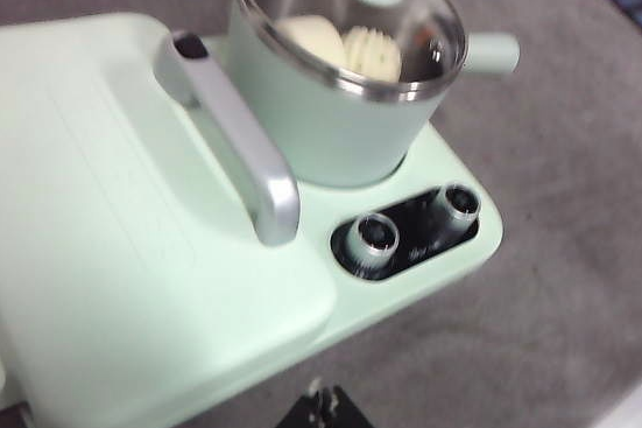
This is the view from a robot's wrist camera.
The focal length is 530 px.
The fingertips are 9 inches off the table.
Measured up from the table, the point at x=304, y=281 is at 4 inches.
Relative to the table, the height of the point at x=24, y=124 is 3 inches.
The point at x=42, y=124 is 3 inches above the table.
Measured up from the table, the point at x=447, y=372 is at 0 inches.
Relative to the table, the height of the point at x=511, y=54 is 5 inches.
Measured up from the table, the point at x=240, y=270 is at 4 inches.
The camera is 13 inches above the table.
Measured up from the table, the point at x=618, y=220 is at 0 inches.
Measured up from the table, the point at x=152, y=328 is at 4 inches.
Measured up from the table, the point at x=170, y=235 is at 4 inches.
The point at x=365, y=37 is 5 inches above the table.
